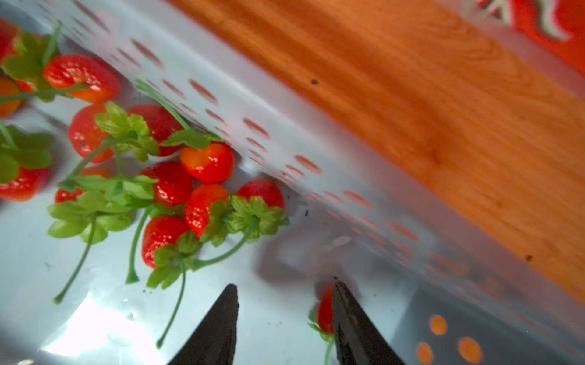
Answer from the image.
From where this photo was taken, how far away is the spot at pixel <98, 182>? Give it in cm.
9.0
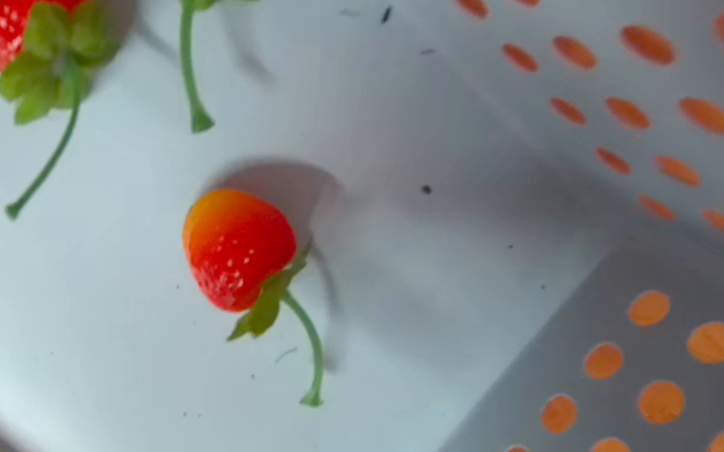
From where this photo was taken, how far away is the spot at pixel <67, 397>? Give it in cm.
13.4
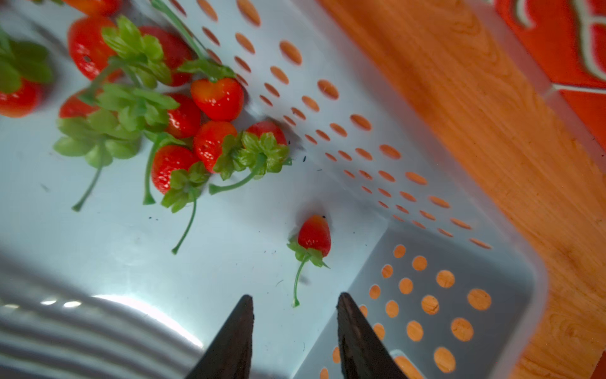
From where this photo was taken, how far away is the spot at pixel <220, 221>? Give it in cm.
13.0
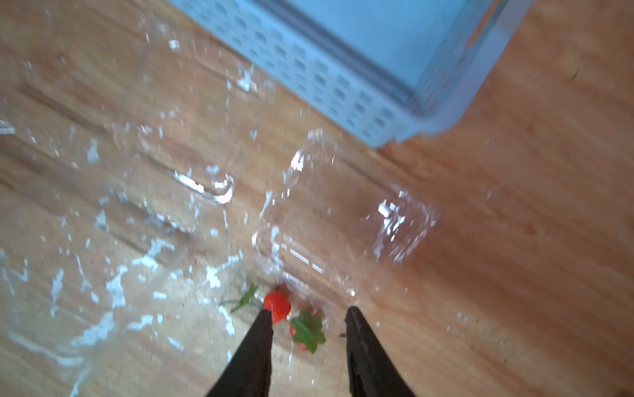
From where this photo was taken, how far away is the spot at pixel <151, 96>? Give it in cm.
18.8
